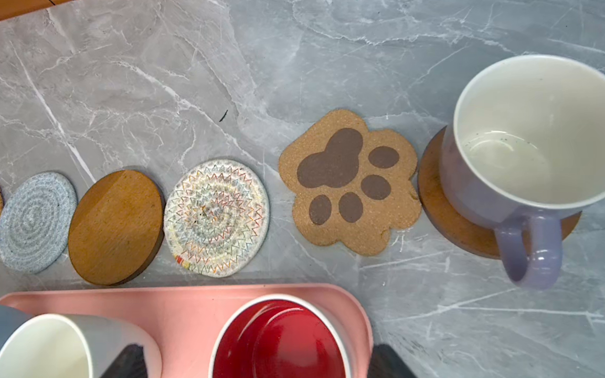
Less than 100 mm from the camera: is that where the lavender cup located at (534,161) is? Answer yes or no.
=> no
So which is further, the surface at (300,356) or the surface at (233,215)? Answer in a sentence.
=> The surface at (233,215) is further away.
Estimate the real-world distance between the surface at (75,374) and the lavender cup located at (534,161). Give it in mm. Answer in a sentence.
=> It comes to 388 mm.
